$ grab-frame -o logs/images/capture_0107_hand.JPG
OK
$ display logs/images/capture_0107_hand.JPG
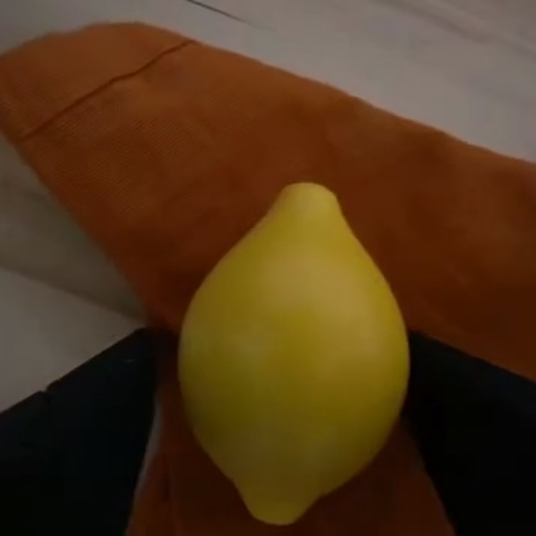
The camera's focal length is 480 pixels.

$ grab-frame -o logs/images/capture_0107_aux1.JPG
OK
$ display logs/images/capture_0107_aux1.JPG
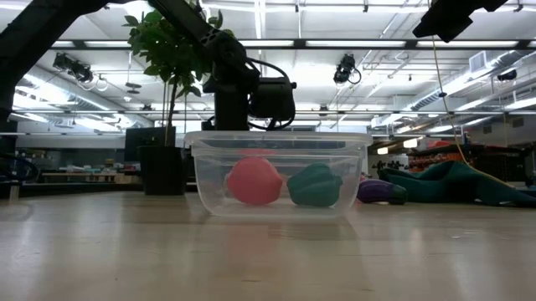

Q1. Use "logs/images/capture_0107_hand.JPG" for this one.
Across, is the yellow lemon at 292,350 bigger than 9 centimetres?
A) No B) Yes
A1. A

